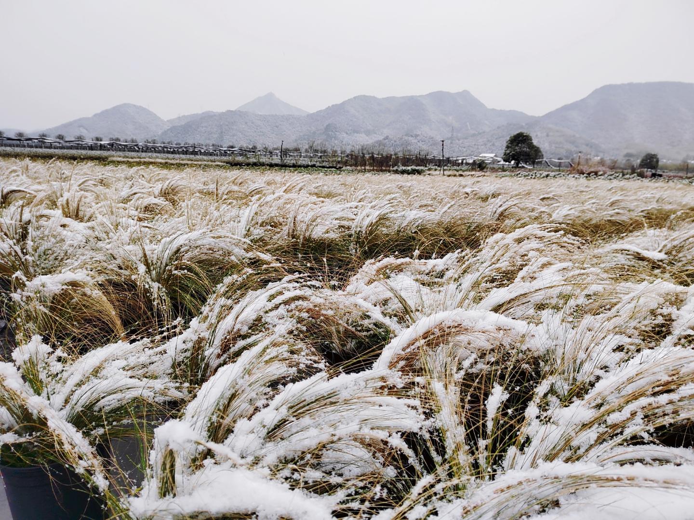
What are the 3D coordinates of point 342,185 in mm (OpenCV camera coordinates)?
(-93, -1700, 8195)

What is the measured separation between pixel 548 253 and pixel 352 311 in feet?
4.99

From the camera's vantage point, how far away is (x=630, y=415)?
0.89m

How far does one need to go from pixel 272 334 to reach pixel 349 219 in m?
2.26

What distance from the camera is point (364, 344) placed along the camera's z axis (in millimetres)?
1685

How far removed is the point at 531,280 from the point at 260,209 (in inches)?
95.1

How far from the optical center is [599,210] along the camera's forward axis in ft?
14.8

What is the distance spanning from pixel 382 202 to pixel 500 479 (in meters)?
3.06

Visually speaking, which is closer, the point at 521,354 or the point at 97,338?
the point at 521,354

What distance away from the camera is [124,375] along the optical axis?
1.20 m

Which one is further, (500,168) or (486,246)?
(500,168)

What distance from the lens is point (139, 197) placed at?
4059mm

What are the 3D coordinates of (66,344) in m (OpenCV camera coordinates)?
(-1.26, 0.38, 1.63)

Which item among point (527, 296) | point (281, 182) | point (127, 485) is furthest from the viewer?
point (281, 182)

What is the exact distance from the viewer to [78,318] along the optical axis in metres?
1.81

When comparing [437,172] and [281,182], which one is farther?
[437,172]

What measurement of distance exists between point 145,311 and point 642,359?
84.9 inches

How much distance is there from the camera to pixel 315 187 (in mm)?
6918

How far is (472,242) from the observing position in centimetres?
332

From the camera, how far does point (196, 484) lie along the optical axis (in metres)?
0.74

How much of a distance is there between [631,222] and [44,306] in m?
5.11

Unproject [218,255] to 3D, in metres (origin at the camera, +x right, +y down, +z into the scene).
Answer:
(-0.85, -0.03, 2.38)

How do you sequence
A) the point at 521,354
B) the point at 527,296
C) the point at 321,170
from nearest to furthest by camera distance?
the point at 521,354 → the point at 527,296 → the point at 321,170
